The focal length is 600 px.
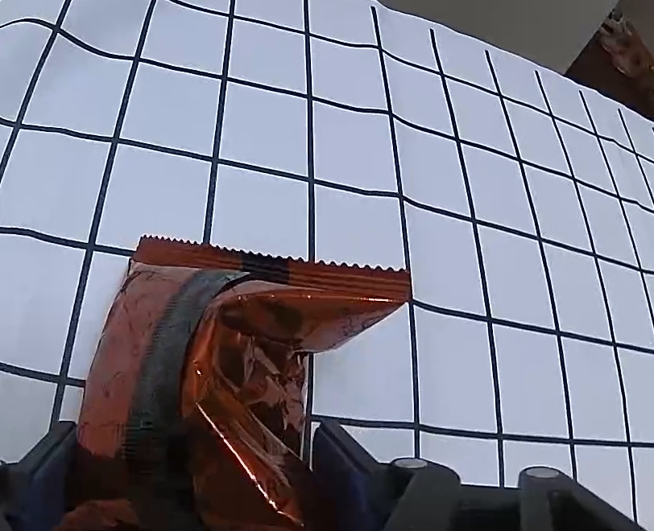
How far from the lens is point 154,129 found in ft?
0.719

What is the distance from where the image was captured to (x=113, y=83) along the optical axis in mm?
223

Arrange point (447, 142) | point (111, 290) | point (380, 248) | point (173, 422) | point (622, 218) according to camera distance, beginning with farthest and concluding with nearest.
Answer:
1. point (622, 218)
2. point (447, 142)
3. point (380, 248)
4. point (111, 290)
5. point (173, 422)

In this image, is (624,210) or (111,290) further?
(624,210)

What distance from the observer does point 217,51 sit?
0.833 ft

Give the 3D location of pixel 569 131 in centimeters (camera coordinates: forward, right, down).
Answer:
(33.1, 14.6, -7.8)

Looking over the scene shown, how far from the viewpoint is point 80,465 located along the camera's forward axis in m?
0.118

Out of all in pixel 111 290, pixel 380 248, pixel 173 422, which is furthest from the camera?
pixel 380 248

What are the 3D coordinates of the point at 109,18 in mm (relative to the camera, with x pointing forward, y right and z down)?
(235, -90, -110)

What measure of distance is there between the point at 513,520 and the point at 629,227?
26.9 cm

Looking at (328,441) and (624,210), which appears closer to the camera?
(328,441)

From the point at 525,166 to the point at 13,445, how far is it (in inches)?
10.24

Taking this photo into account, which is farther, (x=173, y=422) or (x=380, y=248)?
(x=380, y=248)

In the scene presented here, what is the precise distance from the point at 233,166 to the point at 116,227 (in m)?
0.053

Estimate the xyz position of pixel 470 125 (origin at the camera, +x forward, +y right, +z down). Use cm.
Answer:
(29.3, 7.4, -7.0)

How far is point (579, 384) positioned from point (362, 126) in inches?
5.71

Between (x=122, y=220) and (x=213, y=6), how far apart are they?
0.441 feet

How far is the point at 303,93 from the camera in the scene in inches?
10.18

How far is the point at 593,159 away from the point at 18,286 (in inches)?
12.09

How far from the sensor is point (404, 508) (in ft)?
0.282

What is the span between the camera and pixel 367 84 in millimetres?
278

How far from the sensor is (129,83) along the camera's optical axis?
0.227 metres

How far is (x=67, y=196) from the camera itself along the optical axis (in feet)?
0.628
